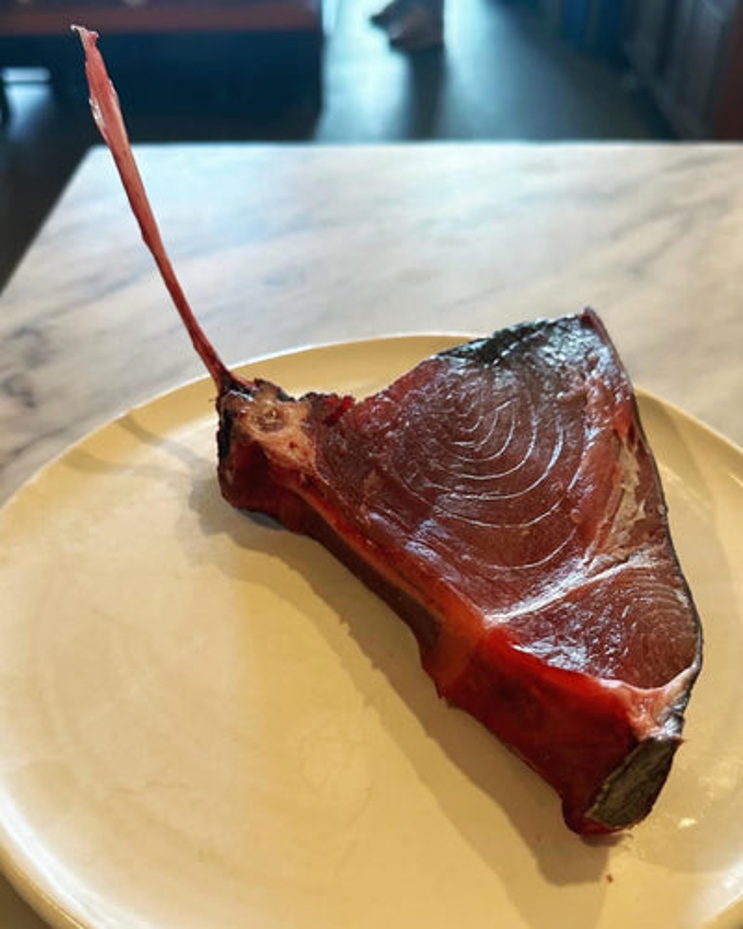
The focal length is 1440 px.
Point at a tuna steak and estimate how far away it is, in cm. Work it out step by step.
Position in the image: (487, 532)
Endpoints: (80, 30), (677, 744)
Size in pixels = sqrt((677 - 80)^2 + (744 - 30)^2) = 931 px
True size: about 27.0 cm
Depth = focal length * true size / size in pixels = 1440 * 27.0 / 931 = 41.8 cm
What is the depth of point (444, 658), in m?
0.399
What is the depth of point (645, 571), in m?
0.398
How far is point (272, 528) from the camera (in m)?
0.464
